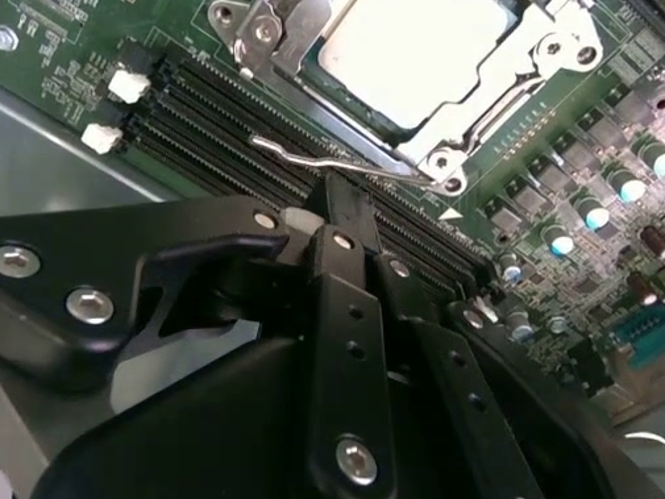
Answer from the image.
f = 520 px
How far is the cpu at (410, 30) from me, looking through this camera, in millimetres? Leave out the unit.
148
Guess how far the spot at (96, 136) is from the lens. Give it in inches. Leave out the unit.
6.1
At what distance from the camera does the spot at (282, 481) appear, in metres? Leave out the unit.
0.066
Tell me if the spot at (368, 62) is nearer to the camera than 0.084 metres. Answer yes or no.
no
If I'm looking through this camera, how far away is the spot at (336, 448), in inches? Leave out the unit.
2.6
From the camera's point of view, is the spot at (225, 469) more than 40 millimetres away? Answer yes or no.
yes
